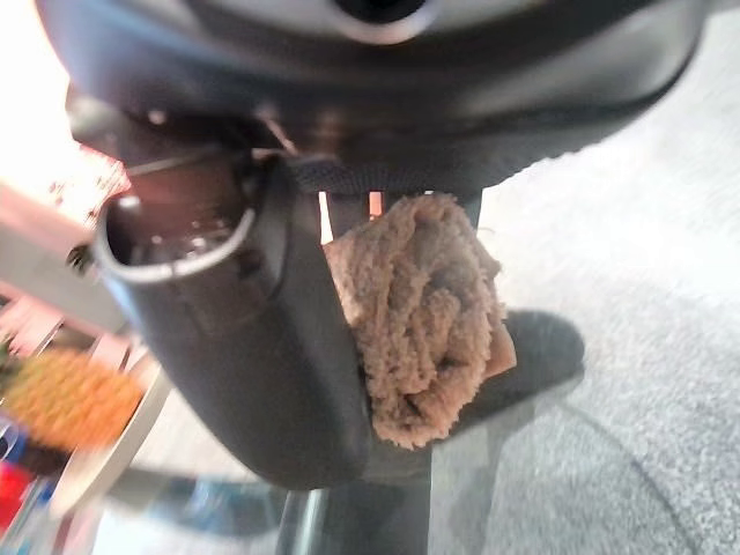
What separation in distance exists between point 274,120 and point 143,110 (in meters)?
0.01

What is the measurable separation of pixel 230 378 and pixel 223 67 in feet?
0.16

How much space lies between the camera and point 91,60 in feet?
0.13

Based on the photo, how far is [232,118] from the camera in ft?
0.14

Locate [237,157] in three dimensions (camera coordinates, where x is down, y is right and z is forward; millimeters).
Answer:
(-18, -18, 48)

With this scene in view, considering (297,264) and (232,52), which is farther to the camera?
(297,264)

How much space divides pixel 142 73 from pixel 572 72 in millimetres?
49

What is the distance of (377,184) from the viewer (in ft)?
0.24

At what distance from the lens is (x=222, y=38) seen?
0.04 m

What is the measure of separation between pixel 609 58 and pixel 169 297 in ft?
0.20

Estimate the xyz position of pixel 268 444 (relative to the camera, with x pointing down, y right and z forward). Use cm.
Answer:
(3.5, -2.2, 7.8)

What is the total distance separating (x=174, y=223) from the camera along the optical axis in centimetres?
4.9

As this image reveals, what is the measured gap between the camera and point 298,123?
46mm

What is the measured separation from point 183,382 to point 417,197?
58mm

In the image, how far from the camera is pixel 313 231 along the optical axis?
6.4 cm

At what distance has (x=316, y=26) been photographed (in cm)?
3.8

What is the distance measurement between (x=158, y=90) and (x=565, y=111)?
5.0cm

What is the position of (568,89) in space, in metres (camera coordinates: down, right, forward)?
(-0.024, 0.024, 0.042)

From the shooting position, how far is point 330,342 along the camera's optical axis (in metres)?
0.07
